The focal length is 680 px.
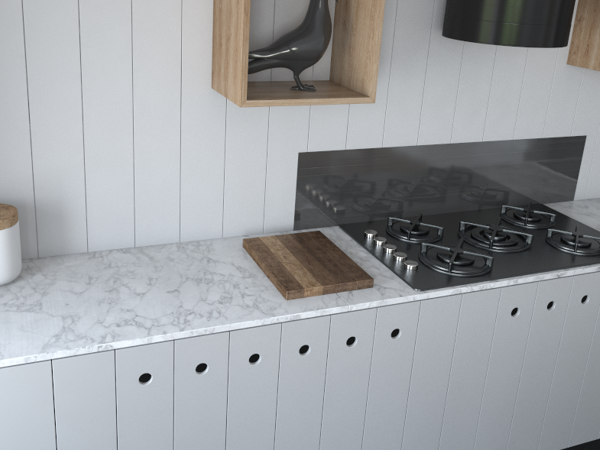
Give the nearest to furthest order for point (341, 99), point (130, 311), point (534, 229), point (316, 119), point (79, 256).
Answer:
1. point (130, 311)
2. point (341, 99)
3. point (79, 256)
4. point (316, 119)
5. point (534, 229)

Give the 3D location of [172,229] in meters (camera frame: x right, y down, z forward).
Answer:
(-0.43, 0.02, 2.30)

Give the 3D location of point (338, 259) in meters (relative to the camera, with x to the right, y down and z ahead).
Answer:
(0.12, 0.11, 2.21)

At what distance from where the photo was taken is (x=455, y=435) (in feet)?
7.81

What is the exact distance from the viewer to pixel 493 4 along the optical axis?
6.82 ft

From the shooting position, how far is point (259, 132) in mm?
2292

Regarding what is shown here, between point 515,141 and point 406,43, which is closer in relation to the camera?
point 406,43

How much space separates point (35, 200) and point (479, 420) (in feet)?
5.45

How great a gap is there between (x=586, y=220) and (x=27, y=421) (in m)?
2.20

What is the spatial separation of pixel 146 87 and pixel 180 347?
0.82m

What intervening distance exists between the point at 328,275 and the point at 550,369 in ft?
3.12

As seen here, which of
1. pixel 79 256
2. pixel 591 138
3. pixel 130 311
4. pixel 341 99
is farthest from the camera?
pixel 591 138

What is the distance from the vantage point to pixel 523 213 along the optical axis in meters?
2.74

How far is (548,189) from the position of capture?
9.59 feet

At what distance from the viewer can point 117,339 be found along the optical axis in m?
1.74

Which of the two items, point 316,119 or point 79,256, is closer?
point 79,256

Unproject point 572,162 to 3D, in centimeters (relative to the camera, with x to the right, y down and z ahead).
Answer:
(117, -27, 292)

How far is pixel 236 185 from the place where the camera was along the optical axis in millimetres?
2332

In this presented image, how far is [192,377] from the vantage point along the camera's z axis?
186 cm

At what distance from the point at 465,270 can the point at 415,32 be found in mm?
864

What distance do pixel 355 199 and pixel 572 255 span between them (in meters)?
0.80

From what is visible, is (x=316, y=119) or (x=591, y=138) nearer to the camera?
(x=316, y=119)

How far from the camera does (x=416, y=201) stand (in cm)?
266
